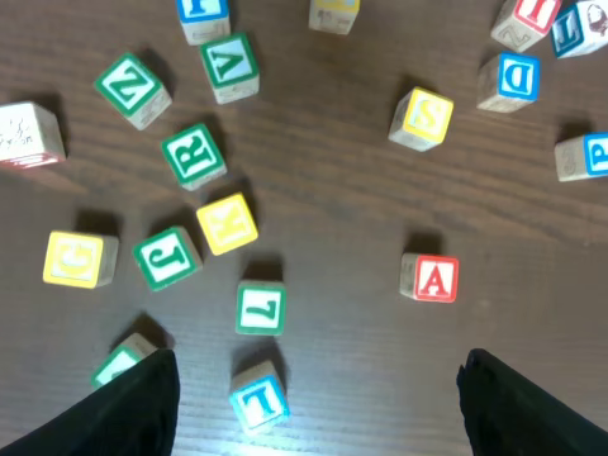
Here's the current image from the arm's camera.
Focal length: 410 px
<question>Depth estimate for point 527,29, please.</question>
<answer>~0.284 m</answer>
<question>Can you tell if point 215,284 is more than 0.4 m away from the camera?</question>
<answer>No</answer>
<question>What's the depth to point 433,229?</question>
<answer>~0.301 m</answer>
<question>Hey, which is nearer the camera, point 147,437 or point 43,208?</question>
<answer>Point 147,437</answer>
